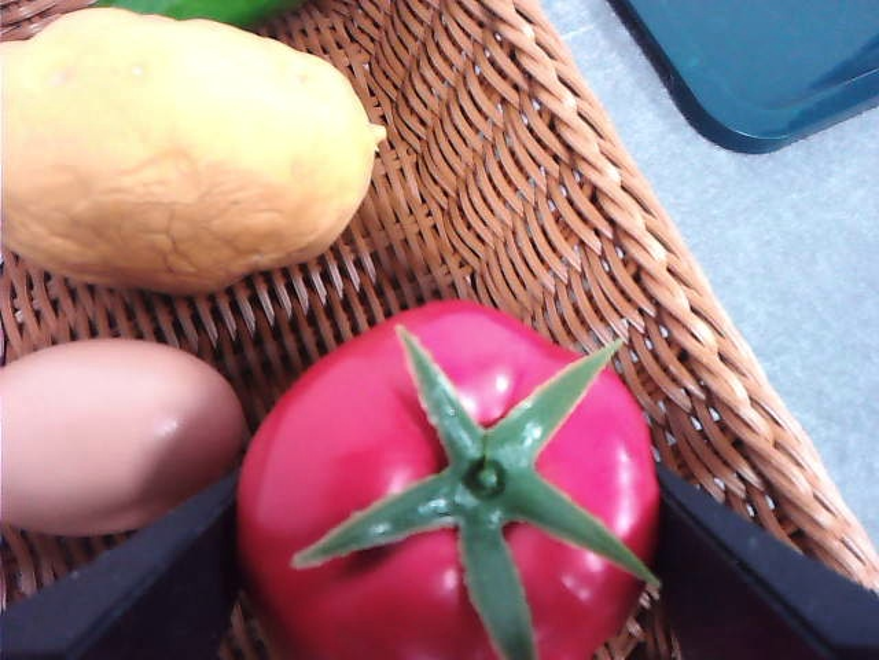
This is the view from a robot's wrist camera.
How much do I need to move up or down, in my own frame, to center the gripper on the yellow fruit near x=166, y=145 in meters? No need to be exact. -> up by 0.06 metres
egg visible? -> yep
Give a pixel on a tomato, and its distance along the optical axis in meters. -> x=453, y=497, 0.10 metres
